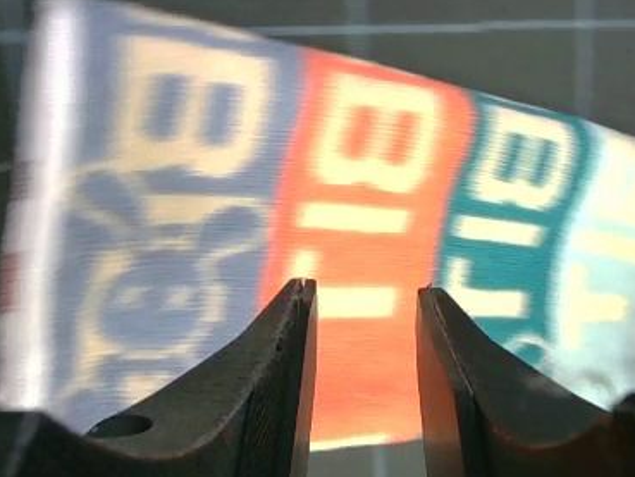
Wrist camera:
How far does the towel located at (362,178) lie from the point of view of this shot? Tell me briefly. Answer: From the viewpoint of this photo, the towel located at (362,178) is 21.2 centimetres away.
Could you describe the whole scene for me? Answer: A colourful striped cloth with pale yellow letters and a cartoon animal face lies on a dark surface marked with thin light lines. Two black gripper fingers reach in from the bottom of the picture. The view is rather blurry.
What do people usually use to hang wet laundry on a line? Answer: Clothes pegs
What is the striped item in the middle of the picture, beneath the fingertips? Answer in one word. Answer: Towel
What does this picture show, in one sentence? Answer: It shows a black two-fingered gripper over a cloth with bold bands of colour and pale lettering.
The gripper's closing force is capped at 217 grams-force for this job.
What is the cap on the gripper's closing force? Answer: 217 grams-force
